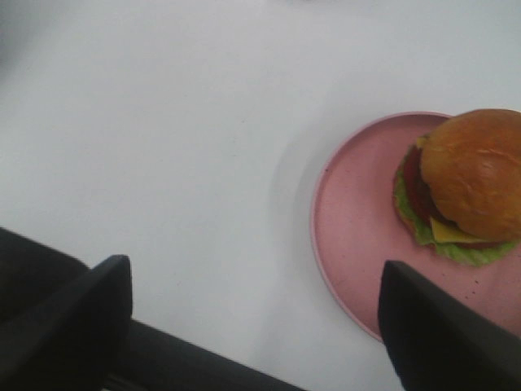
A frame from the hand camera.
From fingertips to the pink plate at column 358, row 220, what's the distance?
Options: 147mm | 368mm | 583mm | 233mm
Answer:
233mm
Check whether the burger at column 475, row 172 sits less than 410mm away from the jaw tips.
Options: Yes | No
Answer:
Yes
